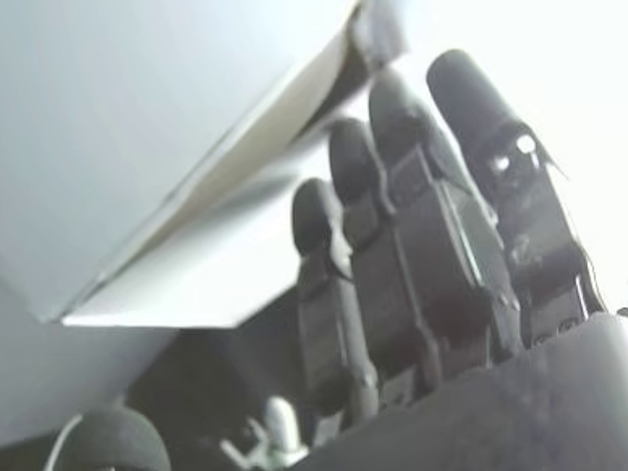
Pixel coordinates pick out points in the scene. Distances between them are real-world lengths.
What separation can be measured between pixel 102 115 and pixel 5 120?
3.2 cm

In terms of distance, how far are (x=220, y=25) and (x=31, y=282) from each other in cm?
9.6

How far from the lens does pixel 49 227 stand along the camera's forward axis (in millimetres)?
171

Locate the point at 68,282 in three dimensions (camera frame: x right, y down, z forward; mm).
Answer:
(-72, 15, 167)

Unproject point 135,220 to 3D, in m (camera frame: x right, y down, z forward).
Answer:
(-0.052, -0.004, 0.166)

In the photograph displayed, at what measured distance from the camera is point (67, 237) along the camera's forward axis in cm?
16.9

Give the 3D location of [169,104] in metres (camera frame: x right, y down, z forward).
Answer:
(-0.043, -0.038, 0.171)

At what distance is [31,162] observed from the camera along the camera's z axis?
176 mm

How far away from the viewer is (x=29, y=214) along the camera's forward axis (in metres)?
0.17

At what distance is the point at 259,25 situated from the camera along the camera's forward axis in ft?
0.56

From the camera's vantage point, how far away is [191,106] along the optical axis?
6.70 inches

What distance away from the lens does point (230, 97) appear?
0.553 feet

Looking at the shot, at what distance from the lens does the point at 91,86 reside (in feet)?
0.58

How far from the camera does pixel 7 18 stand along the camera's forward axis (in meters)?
0.19
